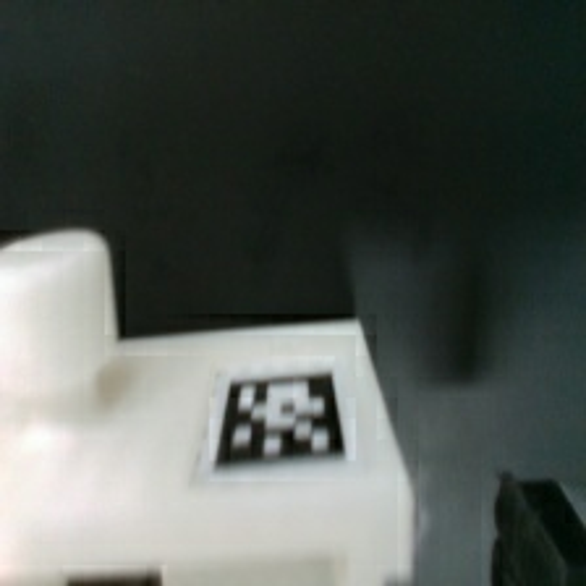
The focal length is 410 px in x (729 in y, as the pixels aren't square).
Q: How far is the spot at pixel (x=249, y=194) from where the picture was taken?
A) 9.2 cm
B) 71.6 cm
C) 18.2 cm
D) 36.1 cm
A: A
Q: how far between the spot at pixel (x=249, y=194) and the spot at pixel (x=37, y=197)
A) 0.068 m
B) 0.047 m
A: B
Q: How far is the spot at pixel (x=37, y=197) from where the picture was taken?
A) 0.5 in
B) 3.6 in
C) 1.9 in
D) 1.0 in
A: B
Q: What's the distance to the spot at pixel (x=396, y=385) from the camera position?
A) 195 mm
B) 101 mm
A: B
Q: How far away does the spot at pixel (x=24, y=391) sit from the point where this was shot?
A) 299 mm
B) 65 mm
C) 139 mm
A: B
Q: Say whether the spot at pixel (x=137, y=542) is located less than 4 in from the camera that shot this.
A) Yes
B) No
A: A
